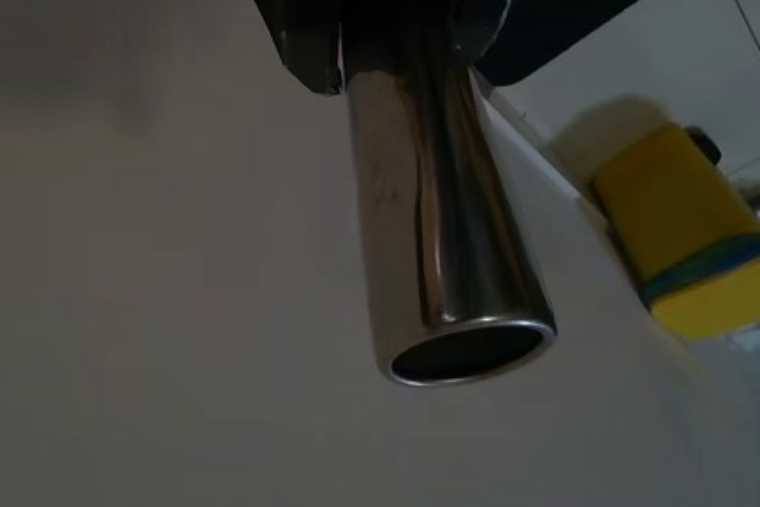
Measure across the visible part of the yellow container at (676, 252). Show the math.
True size ≈ 17.1 cm
Opposite edges: (639, 281), (744, 201)
Size in pixels = √((744 − 639)² + (281 − 201)²) = 132 px
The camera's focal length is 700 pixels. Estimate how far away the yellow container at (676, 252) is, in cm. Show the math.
Depth = focal length × true size / size in pixels = 700 × 17.1 / 132 = 90.7 cm
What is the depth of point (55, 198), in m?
0.25
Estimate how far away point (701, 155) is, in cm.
97.9
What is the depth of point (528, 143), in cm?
89.9
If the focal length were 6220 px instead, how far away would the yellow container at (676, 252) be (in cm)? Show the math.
Depth = focal length × true size / size in pixels = 6220 × 17.1 / 132 = 805.8 cm
